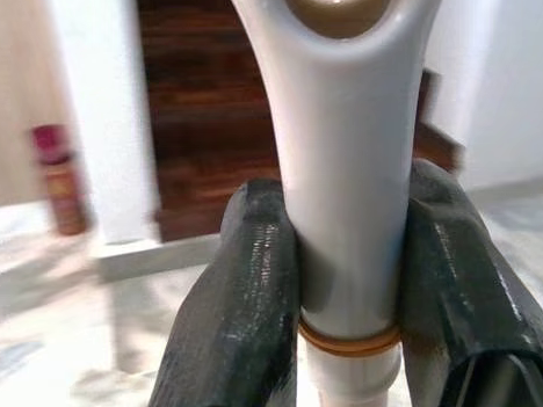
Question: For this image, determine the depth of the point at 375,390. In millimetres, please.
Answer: 106

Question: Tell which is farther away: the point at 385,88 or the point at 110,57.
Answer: point at 110,57

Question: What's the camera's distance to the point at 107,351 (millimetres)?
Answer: 1050

